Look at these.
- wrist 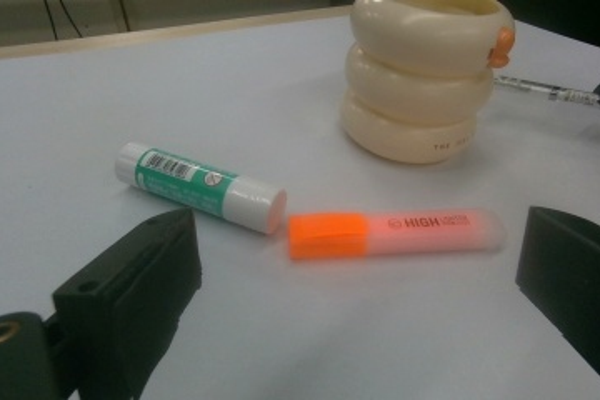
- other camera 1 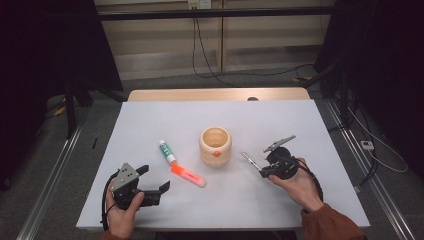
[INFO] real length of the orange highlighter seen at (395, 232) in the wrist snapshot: 11.5cm.
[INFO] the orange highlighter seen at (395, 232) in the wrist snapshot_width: 2.1cm.
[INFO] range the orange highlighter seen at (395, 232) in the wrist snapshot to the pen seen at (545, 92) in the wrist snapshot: 20.8cm.
